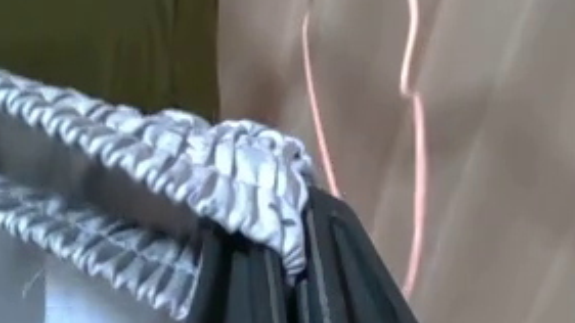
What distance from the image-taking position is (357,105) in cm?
64.3

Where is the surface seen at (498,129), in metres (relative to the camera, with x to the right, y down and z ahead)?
(0.184, -0.026, 0.602)

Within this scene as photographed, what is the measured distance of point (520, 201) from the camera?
0.61 meters

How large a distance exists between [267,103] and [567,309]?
1.149 ft

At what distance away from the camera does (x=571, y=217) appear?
1.979ft

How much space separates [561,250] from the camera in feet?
2.02

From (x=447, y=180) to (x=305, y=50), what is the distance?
0.18 m

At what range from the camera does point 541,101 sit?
22.90 inches

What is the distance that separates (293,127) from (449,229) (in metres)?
0.18

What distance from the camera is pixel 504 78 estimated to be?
587 mm

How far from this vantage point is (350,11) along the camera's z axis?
0.62 meters

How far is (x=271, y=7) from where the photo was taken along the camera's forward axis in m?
0.64

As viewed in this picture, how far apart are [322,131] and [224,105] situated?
11.3 centimetres

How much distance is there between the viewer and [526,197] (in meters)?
0.61

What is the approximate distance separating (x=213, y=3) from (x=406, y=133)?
22.1 centimetres

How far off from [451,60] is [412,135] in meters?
0.08

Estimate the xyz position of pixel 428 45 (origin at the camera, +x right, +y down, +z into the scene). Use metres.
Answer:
(0.121, -0.099, 0.601)

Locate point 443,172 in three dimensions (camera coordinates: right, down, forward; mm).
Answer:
(144, 12, 634)
